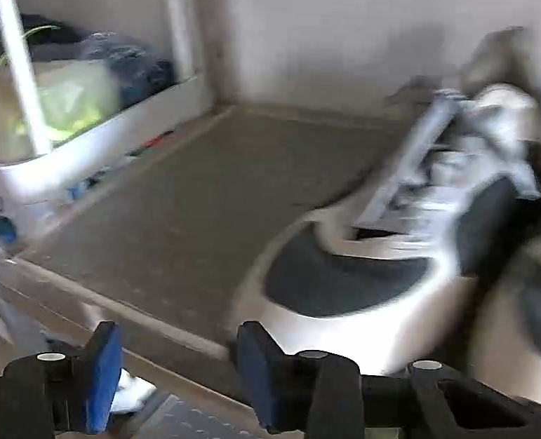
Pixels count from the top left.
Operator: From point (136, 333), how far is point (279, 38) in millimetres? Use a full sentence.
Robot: Point (136, 333) and point (279, 38) sit about 303 millimetres from each other.
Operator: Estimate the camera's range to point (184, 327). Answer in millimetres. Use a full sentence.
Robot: The depth of point (184, 327) is 247 millimetres.
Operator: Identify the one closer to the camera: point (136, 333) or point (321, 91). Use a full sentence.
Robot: Of point (321, 91) and point (136, 333), the one nearer the lens is point (136, 333).
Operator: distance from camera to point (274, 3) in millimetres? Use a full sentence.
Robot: From where the picture was taken, point (274, 3) is about 429 millimetres away.
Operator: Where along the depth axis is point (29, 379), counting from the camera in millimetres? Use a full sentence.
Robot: From the lens, point (29, 379) is about 77 millimetres away.
